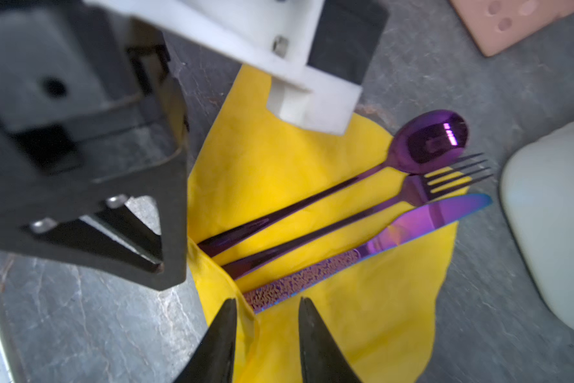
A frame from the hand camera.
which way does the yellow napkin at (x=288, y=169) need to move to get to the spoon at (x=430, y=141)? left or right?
right
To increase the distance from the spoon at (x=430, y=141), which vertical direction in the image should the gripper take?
down
